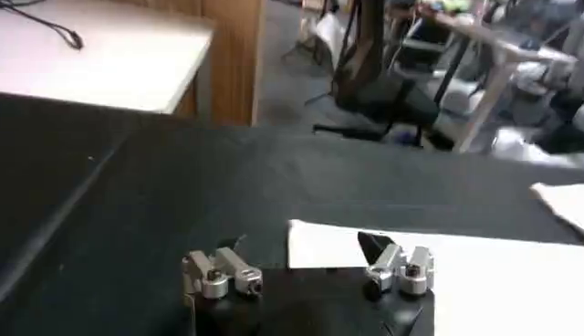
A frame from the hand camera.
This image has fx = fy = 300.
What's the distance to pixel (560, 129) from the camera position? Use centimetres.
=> Close to 195.9 cm.
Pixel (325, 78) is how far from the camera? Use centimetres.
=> It's 315.2 cm away.
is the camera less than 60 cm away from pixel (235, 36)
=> no
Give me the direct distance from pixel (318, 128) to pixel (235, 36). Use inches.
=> Looks like 56.3 in.
